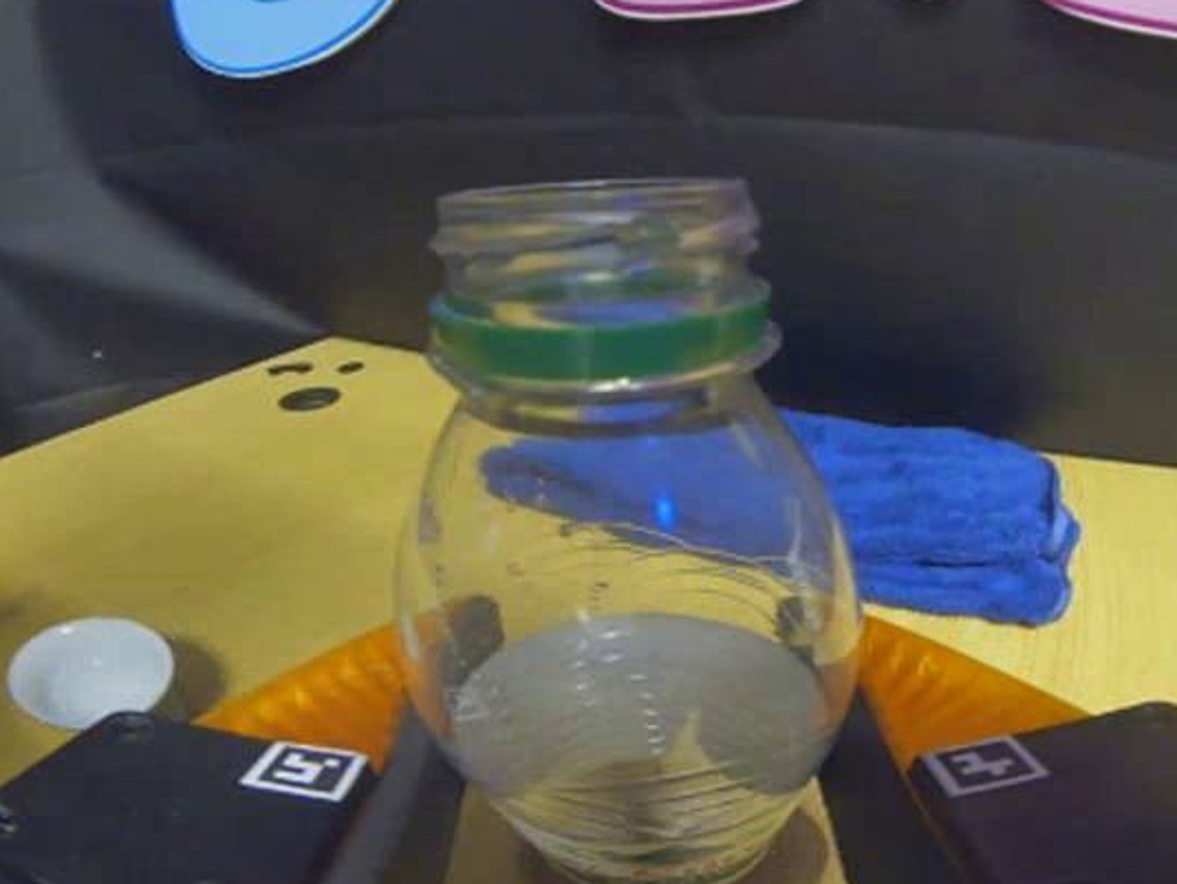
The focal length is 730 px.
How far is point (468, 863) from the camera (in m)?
0.20
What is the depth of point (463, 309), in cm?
8.3
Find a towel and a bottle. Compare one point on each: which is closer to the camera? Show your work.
Towel: at (957, 523), depth: about 36.1 cm
Bottle: at (624, 578), depth: about 8.4 cm
Depths: 8.4 < 36.1
Closer: bottle
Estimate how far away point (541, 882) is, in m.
0.20
